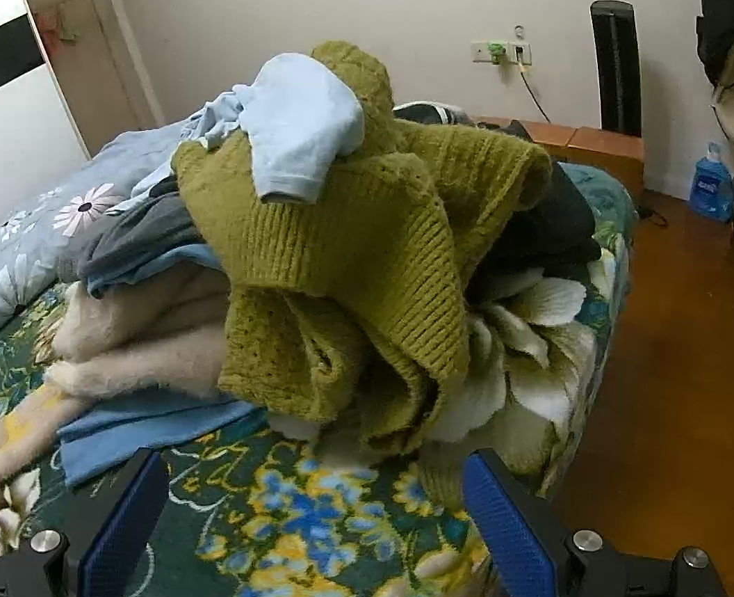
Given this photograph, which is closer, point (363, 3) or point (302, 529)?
point (302, 529)

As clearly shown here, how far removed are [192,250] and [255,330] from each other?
0.079 m

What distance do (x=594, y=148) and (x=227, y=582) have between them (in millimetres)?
650

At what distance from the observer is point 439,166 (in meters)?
0.289

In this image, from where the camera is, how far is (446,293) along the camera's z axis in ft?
0.697

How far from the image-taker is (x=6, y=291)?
0.500 metres

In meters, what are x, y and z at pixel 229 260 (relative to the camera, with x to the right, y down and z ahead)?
(-0.073, -0.021, 0.219)

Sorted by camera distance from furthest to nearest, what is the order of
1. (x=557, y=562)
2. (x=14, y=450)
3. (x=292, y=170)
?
(x=14, y=450) > (x=292, y=170) > (x=557, y=562)

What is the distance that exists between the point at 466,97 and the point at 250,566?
184.4cm

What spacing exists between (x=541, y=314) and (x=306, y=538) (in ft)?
0.782

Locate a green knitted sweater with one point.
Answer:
[350, 250]

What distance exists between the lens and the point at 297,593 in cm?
18.4

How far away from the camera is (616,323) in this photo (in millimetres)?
366

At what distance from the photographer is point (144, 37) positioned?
2480 millimetres

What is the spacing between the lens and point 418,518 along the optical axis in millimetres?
214

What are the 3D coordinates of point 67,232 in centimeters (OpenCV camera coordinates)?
(-49.0, -12.2, 57.5)

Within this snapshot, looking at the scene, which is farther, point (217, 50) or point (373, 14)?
point (217, 50)

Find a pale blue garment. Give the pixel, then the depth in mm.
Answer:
(302, 131), 195 mm

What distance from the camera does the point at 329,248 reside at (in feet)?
0.675
